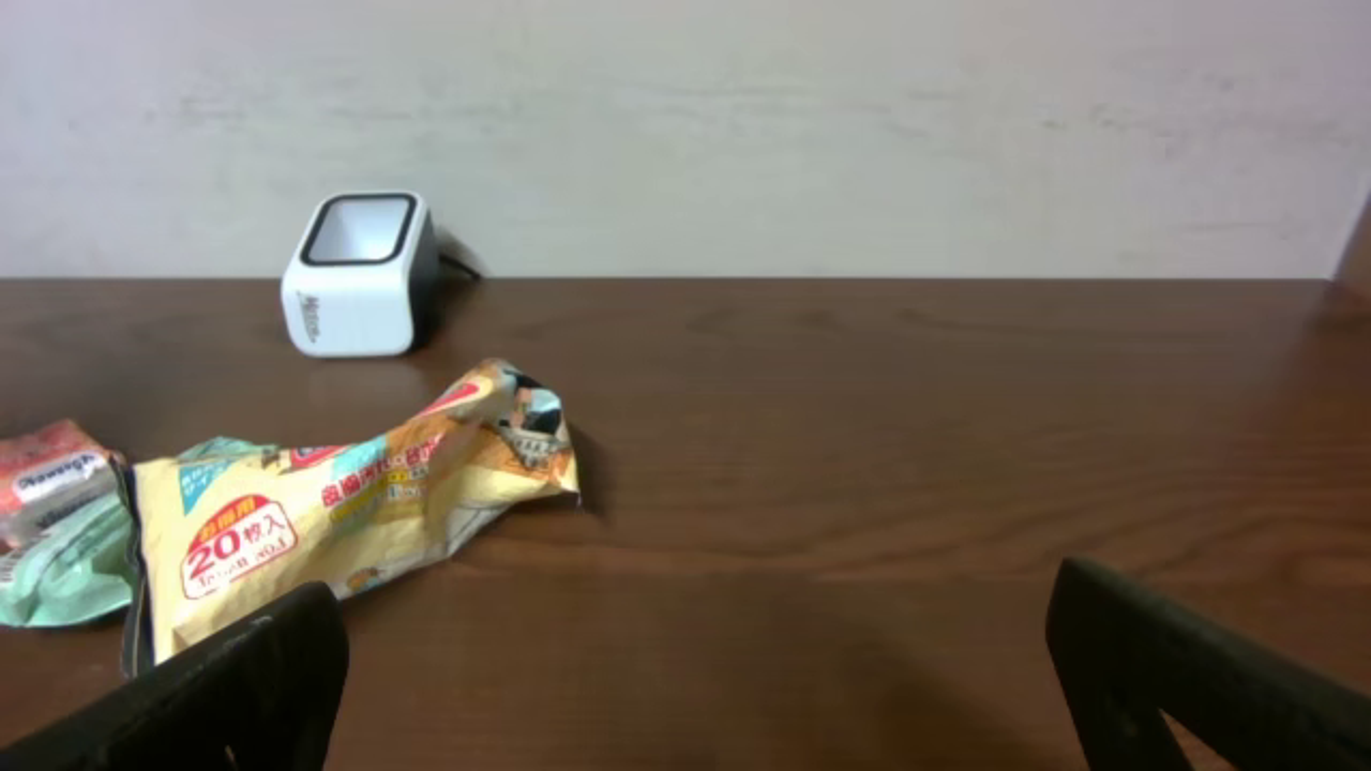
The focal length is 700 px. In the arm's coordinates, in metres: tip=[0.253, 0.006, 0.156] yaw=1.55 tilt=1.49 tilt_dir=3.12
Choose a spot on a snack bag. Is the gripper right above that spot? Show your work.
Snack bag: at (264, 517)
Spot straight below the gripper: below the picture
Gap right in the picture ≈ -0.155 m
Gap up in the picture ≈ 0.132 m
Picture right, in the arm's axes = (cos(yaw), sin(yaw)) = (cos(1.55), sin(1.55)) = (0.021, 1.000)
Picture up, in the arm's axes = (-sin(yaw), cos(yaw)) = (-1.000, 0.021)
Move = gap right × picture right + gap up × picture up = -0.155 × (0.021, 1.000) + 0.132 × (-1.000, 0.021) = (-0.135, -0.152) m
Target = tip + move = (0.253, 0.006) + (-0.135, -0.152) = (0.118, -0.146) m
Length of the move = √((-0.135)² + (-0.152)²) = 0.203 m
Lined up (within 0.02 m)? 0.203 ≥ 0.02, so no
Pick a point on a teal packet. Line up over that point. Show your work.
Teal packet: at (69, 577)
Spot straight below the gripper: below the picture
Gap right in the picture ≈ -0.259 m
Gap up in the picture ≈ 0.146 m
Picture right, in the arm's axes = (cos(yaw), sin(yaw)) = (cos(1.55), sin(1.55)) = (0.021, 1.000)
Picture up, in the arm's axes = (-sin(yaw), cos(yaw)) = (-1.000, 0.021)
Move = gap right × picture right + gap up × picture up = -0.259 × (0.021, 1.000) + 0.146 × (-1.000, 0.021) = (-0.151, -0.256) m
Target = tip + move = (0.253, 0.006) + (-0.151, -0.256) = (0.102, -0.250) m
Length of the move = √((-0.151)² + (-0.256)²) = 0.297 m
Lined up before the move (within 0.02 m)? 0.297 ≥ 0.02, so no
